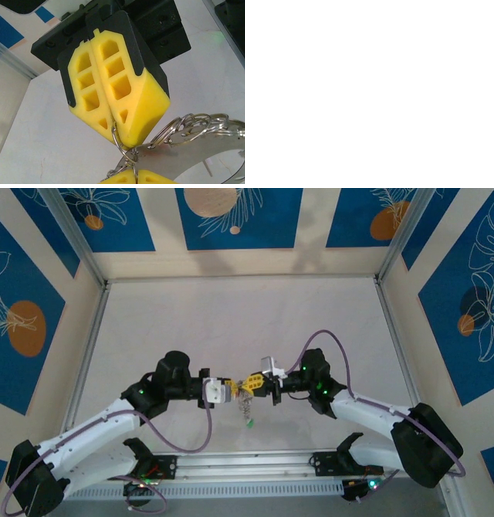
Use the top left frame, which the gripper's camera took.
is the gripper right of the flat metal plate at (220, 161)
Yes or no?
No
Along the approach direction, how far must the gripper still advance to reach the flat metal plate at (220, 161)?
137 millimeters
